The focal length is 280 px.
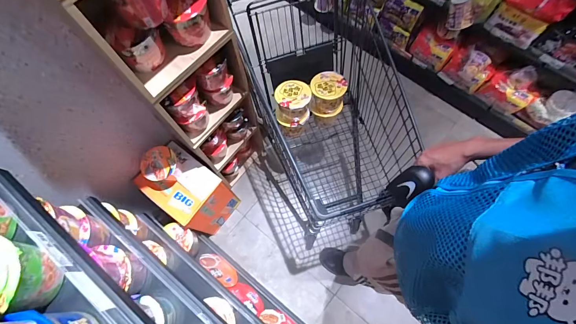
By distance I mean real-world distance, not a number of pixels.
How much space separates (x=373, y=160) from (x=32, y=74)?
40.83 inches

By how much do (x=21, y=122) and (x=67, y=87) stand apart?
0.128 meters

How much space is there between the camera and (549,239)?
224 mm

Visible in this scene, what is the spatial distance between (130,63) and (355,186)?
0.807 m

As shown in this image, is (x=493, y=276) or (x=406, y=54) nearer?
(x=493, y=276)

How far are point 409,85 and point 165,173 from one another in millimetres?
1376

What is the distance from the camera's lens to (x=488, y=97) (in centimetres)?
142.8

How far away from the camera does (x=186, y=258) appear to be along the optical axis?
1019 mm

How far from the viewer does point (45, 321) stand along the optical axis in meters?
0.378

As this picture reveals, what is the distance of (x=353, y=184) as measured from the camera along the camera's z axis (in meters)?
1.062

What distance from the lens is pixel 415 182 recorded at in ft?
1.987

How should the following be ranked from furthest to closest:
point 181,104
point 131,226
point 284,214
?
point 284,214
point 131,226
point 181,104

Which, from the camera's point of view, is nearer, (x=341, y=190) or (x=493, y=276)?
(x=493, y=276)

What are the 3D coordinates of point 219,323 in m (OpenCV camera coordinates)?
(-0.171, 0.399, 0.696)

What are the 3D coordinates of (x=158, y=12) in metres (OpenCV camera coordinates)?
(-0.286, -0.331, 0.622)

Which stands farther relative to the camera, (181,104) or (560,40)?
(560,40)

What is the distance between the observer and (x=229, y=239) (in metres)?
1.419

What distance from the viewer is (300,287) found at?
4.446 feet

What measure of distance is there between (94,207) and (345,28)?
1.429 m

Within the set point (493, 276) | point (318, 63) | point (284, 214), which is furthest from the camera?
point (284, 214)

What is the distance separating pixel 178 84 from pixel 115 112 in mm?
278

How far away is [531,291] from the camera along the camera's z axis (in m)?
0.223

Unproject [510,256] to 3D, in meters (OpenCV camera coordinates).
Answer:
(0.199, 0.085, 0.252)
